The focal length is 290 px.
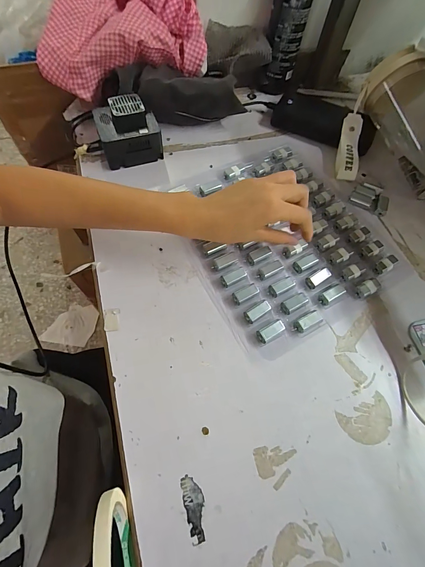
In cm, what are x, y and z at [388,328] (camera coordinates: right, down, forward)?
(19.5, 5.0, 31.7)

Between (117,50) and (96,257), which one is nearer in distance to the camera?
(96,257)

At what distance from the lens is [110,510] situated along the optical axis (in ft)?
0.64

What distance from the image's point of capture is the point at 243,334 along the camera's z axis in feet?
1.00

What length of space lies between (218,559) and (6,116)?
2.009ft

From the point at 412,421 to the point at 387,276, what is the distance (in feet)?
0.51

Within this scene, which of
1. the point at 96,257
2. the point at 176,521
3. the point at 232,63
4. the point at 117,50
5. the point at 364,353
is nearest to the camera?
the point at 176,521

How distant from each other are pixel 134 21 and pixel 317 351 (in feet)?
1.57

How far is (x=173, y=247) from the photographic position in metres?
0.34

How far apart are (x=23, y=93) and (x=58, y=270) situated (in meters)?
0.83

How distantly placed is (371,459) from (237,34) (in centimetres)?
58.4

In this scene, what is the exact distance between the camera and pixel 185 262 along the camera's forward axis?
0.34m

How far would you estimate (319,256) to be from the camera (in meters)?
0.34

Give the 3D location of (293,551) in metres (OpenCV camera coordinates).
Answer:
(0.064, 0.212, 0.227)

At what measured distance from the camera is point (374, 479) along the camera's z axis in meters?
0.25

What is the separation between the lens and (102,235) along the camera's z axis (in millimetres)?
346

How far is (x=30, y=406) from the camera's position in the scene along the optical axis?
249 millimetres

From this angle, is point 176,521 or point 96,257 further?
point 96,257

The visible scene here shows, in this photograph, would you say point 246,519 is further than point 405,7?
No

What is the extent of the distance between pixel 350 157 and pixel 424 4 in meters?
0.36

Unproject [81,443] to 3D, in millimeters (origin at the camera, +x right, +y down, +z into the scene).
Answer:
(-160, 195, 348)

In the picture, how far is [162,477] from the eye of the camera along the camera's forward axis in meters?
0.24

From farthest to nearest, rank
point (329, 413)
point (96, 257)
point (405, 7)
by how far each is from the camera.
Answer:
point (405, 7) → point (96, 257) → point (329, 413)
